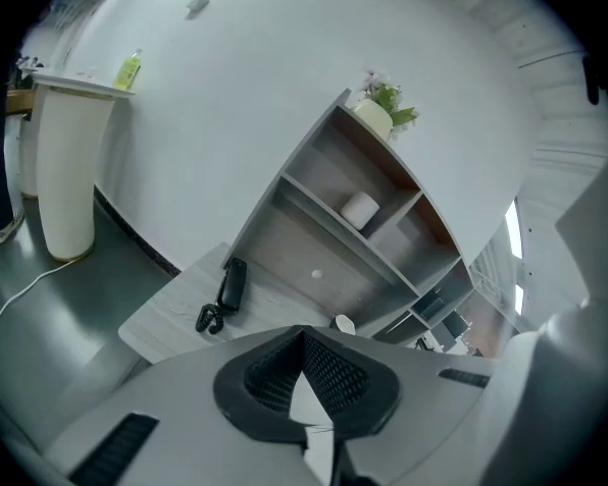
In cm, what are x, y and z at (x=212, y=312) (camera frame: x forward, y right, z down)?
(26.8, -18.6, 14.1)

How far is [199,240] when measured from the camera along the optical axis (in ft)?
1.96

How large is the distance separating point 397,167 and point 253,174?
0.45 m

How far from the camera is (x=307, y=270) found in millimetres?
599

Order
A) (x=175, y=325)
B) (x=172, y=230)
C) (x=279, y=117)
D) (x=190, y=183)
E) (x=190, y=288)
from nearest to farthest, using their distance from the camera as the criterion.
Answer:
1. (x=175, y=325)
2. (x=190, y=288)
3. (x=279, y=117)
4. (x=190, y=183)
5. (x=172, y=230)

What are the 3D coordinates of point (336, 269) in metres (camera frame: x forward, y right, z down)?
(0.594, 0.127, 0.104)

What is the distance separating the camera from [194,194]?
53.7 cm

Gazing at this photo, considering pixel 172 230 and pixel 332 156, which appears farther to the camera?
pixel 172 230

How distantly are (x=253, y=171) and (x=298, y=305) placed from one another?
1.683ft

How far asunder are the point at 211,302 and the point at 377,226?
501 millimetres

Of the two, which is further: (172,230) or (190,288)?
(172,230)

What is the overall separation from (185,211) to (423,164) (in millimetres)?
958

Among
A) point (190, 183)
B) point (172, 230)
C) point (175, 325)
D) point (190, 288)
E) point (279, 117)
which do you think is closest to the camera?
point (175, 325)

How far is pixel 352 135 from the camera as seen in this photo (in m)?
0.37

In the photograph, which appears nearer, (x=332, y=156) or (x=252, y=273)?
(x=332, y=156)

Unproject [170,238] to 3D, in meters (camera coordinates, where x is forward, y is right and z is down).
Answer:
(0.610, -0.649, -0.026)

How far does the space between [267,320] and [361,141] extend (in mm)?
572

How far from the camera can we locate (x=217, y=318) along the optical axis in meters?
0.26

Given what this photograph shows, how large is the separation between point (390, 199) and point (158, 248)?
108.5cm

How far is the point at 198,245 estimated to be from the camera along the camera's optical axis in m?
0.60

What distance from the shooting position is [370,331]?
1.816 ft

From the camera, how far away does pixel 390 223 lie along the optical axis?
38.9 centimetres

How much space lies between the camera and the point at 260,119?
0.44 m
